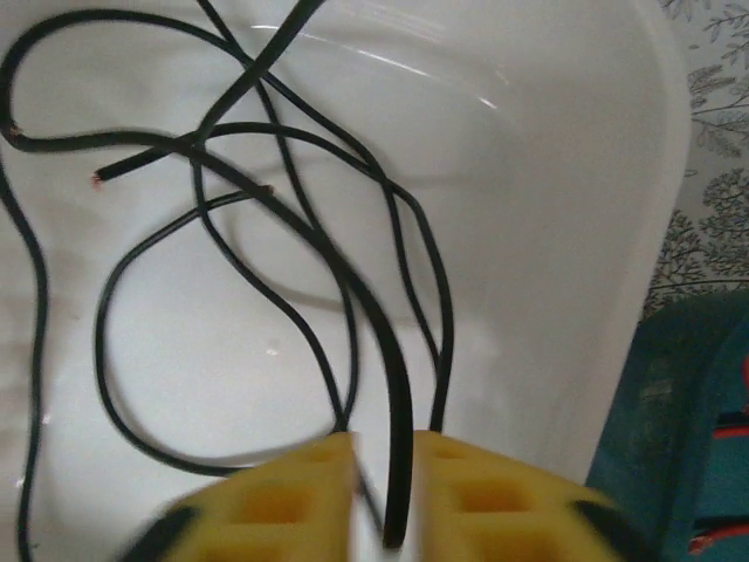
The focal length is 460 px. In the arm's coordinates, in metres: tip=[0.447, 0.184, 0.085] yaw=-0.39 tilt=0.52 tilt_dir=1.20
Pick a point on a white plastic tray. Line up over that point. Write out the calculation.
White plastic tray: at (531, 122)
Going straight down, the gripper lands at: (383, 400)
Error right in the image: about 0.056 m
Error up in the image: about 0.098 m
Image right, in the arm's axes = (cos(yaw), sin(yaw)) = (cos(-0.39), sin(-0.39)) = (0.925, -0.380)
Image up, in the arm's axes = (-sin(yaw), cos(yaw)) = (0.380, 0.925)
Move = error right * image right + error up * image up = 0.056 * (0.925, -0.380) + 0.098 * (0.380, 0.925) = (0.089, 0.069) m
New position = tip + move = (0.447, 0.184) + (0.089, 0.069) = (0.536, 0.253) m
Length of the move = sqrt(0.089^2 + 0.069^2) = 0.113 m
Lined up already (within 0.02 m)? 0.113 >= 0.02, so no
